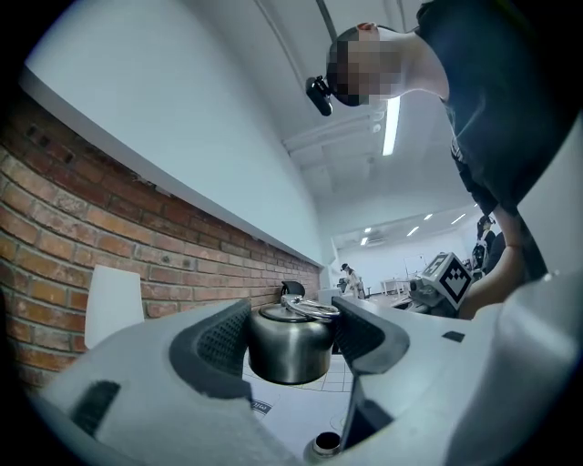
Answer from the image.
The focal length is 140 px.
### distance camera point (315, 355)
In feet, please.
0.2 feet.

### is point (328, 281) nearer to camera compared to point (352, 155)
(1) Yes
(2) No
2

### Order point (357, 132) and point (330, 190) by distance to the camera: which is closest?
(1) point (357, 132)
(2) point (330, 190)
1

